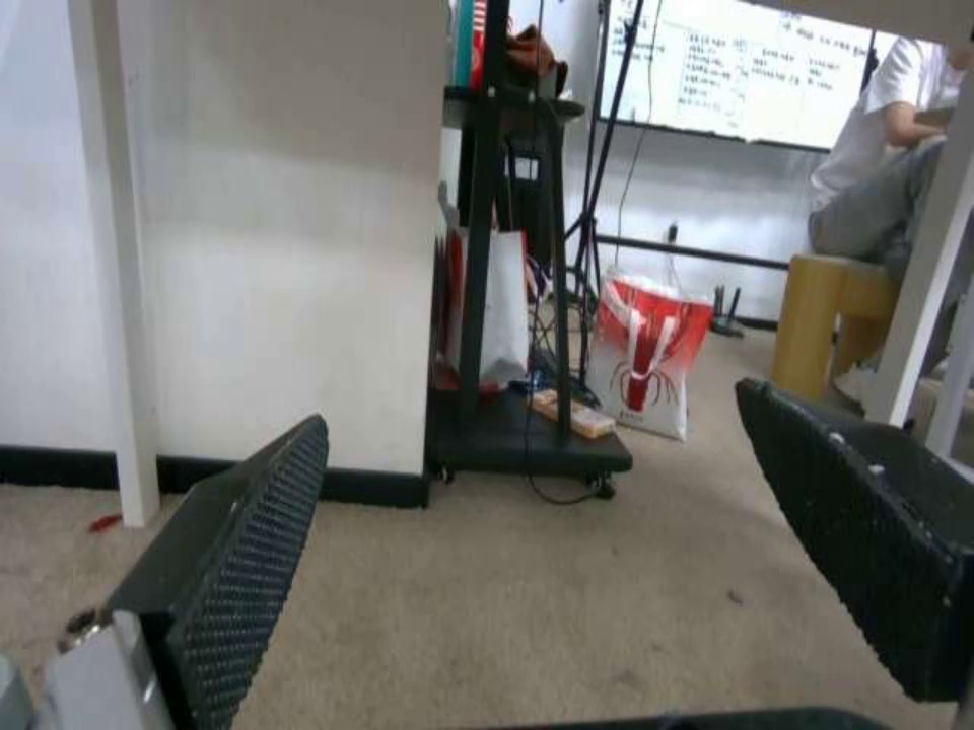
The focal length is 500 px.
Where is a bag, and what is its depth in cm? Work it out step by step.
Position in the image: (650, 327)
Opposite edges: (593, 343), (692, 364)
Span in pixels = sqrt((692 - 593)^2 + (364 - 343)^2) = 101 px
Real span: about 26.0 cm
Distance from the camera = focal length * real span / span in pixels = 500 * 26.0 / 101 = 128.7 cm
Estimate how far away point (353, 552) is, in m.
0.771
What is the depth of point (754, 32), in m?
2.490
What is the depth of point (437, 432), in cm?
97.7
